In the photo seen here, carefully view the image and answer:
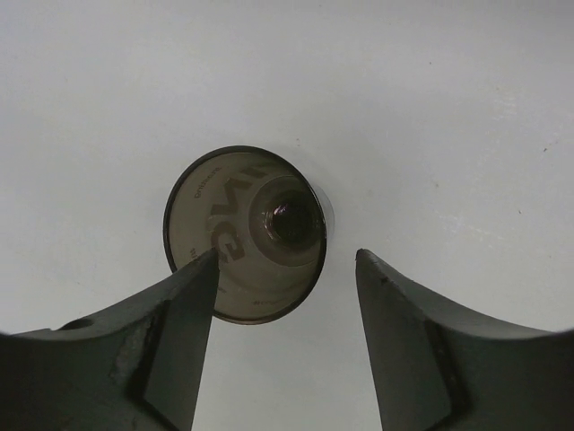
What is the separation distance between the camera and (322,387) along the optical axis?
0.27 metres

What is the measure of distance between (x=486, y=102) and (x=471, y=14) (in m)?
0.06

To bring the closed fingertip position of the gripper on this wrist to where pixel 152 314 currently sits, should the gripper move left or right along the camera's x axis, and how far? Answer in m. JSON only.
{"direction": "left", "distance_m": 0.031}

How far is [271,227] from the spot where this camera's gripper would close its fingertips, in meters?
0.12

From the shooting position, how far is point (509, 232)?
0.718 feet

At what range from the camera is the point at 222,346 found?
28.9 centimetres

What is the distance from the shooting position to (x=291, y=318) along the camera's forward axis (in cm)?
26.9

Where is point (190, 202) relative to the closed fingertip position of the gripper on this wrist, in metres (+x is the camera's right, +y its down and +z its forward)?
(-0.054, -0.026, 0.046)

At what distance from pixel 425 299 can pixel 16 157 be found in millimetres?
408

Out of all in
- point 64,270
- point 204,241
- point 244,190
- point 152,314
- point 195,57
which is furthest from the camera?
point 64,270

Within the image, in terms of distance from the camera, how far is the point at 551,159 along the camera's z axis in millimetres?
209

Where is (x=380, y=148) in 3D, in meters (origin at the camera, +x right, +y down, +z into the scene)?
(0.062, -0.048, 0.239)

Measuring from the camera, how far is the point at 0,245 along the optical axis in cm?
36.2

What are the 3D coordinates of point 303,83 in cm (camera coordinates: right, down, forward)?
(1.0, -9.7, 25.2)

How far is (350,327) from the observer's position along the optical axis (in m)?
0.26

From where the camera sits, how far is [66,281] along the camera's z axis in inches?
13.28

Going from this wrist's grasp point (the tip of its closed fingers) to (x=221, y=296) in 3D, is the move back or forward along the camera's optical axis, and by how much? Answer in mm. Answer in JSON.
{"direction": "forward", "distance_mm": 42}

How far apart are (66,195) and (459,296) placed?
34.6cm

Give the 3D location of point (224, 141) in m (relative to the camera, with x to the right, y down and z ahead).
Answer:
(-0.051, -0.060, 0.274)

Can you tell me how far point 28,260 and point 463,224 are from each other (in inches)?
15.75

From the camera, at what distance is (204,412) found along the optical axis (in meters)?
0.30

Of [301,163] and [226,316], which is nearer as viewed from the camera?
[226,316]

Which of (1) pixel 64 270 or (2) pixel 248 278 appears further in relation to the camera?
(1) pixel 64 270

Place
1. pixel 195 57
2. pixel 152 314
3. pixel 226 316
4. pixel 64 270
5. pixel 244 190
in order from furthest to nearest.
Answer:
pixel 64 270, pixel 195 57, pixel 244 190, pixel 226 316, pixel 152 314

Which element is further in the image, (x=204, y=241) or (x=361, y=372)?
(x=361, y=372)

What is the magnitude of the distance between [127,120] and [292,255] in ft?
0.61

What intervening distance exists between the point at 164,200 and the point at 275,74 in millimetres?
138
